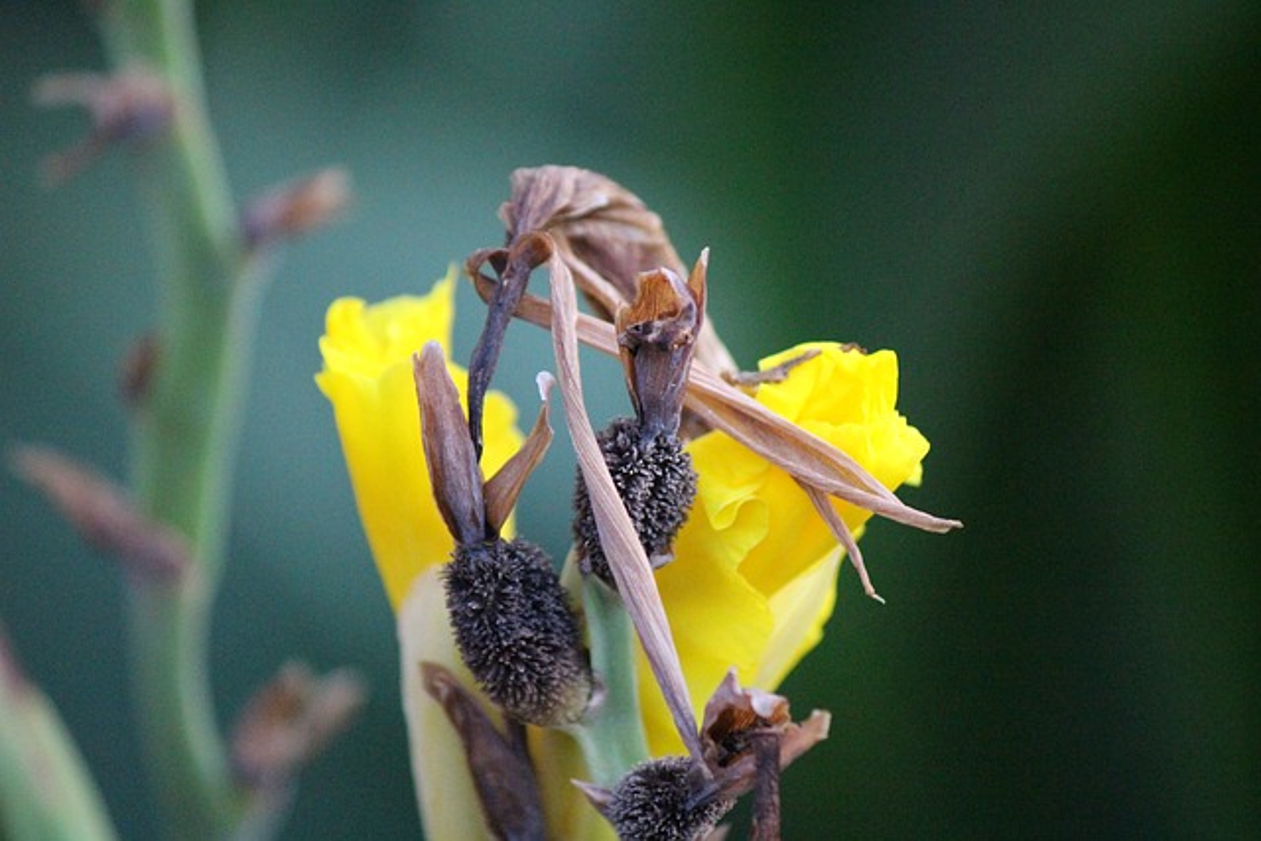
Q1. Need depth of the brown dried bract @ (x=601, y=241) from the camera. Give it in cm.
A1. About 28.0 centimetres

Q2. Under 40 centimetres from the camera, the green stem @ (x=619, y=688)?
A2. Yes

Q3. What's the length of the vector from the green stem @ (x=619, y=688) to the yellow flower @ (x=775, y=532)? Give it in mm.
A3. About 27 millimetres

